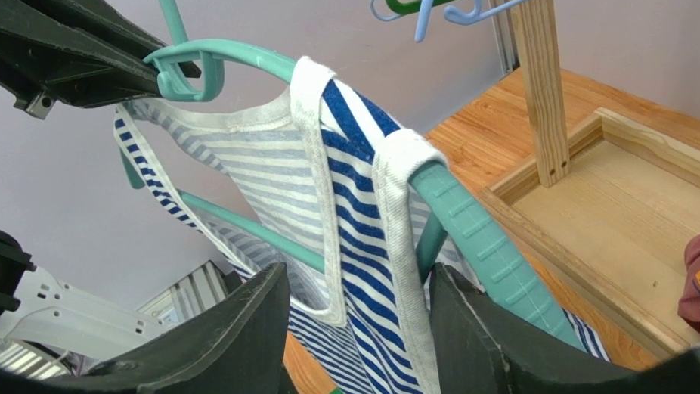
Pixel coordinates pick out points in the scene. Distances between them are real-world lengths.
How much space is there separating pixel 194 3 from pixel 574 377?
758mm

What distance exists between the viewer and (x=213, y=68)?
216 millimetres

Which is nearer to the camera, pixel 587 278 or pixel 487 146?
pixel 587 278

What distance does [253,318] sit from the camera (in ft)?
0.327

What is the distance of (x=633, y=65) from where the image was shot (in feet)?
2.518

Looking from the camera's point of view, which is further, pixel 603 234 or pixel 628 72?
pixel 628 72

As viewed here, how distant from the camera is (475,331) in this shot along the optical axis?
8.9cm

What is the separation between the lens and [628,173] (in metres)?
0.690

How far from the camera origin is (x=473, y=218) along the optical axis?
11.9cm

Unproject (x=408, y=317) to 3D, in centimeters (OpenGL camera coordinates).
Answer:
(1.9, -3.9, -15.5)

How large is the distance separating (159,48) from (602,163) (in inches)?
25.98

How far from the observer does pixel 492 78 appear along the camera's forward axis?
1023 mm

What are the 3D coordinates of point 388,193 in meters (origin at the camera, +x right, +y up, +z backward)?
(0.010, 0.001, -0.130)

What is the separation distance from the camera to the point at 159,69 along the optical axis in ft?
0.848

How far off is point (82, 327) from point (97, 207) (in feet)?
1.080

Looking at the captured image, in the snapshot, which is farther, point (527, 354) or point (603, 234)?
point (603, 234)

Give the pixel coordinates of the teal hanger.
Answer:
(489, 248)

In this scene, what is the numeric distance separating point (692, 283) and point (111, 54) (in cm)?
53.8
